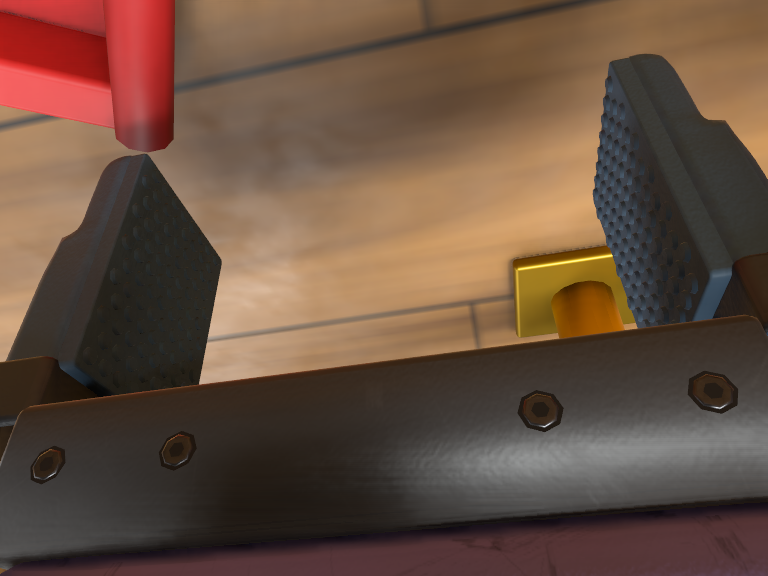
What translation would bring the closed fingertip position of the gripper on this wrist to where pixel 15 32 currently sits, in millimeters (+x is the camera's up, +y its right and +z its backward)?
(34, -85, -2)

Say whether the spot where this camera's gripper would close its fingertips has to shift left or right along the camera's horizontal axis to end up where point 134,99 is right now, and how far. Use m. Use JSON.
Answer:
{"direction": "left", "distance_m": 0.056}

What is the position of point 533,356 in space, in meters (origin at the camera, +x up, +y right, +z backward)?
(-0.008, 0.017, -0.066)

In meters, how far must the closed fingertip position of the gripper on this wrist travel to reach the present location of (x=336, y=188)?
0.071

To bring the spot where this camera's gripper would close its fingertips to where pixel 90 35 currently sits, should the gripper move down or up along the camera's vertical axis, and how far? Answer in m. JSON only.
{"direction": "up", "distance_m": 0.036}

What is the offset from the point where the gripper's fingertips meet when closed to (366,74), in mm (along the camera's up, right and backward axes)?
(36, -5, -33)

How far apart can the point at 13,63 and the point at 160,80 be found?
3.3cm

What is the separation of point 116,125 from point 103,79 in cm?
1.0

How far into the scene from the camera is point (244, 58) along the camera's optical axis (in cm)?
15.7

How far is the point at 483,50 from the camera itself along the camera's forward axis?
0.157 m

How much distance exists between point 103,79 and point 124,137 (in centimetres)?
1.3

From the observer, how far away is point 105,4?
11.2 cm

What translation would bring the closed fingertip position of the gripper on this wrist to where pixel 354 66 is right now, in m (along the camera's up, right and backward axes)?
(0.037, -0.008, -0.031)

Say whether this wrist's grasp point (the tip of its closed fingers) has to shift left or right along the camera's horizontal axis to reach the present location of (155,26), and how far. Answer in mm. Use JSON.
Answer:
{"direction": "left", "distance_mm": 46}

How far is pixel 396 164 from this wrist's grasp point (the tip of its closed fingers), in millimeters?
62

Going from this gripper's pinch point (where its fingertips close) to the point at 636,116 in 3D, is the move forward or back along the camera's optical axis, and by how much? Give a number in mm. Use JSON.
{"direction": "back", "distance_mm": 33}

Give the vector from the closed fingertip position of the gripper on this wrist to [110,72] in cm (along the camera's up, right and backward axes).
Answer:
(2.2, -6.0, 0.5)

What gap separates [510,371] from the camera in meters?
0.066

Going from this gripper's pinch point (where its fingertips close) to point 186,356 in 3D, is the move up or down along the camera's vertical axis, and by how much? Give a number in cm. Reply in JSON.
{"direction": "down", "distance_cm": 4.0}

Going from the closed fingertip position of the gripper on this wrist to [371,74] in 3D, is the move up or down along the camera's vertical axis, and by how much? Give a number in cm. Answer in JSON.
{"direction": "up", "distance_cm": 3.6}
